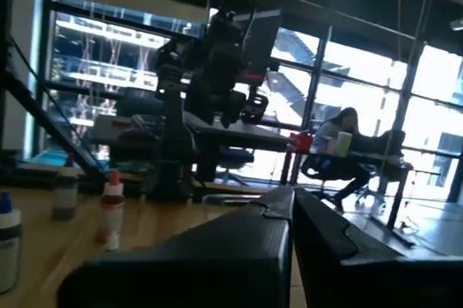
Input: If the blue-tipped bottle at (2, 232) were spun around to face directly toward the red-capped bottle at (113, 193), which side of the picture would it be facing, right or left?
Output: right
Input: Measured horizontally, which side edge of the photo is a shorter distance from the red-capped bottle at (113, 193): right or left?
Output: left
Input: If a depth cutoff kept only the closer of the blue-tipped bottle at (2, 232) and the red-capped bottle at (113, 193), would the blue-tipped bottle at (2, 232) be cut out?
Output: no
